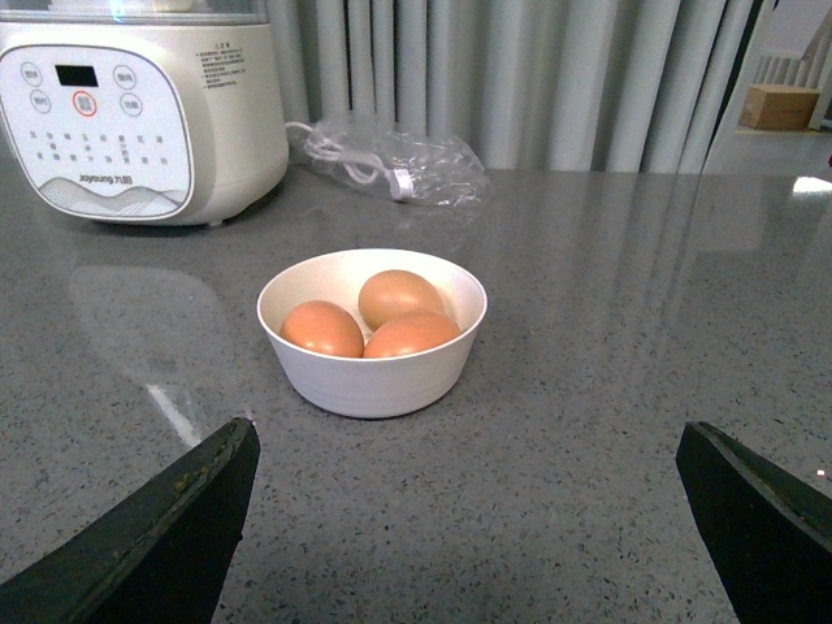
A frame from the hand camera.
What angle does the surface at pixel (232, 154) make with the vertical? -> 2 deg
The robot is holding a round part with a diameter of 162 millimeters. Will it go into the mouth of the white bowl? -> no
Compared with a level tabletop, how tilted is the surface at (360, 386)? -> 74 deg
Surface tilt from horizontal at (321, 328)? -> 14 deg
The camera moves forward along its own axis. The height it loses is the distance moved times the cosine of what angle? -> 60 deg
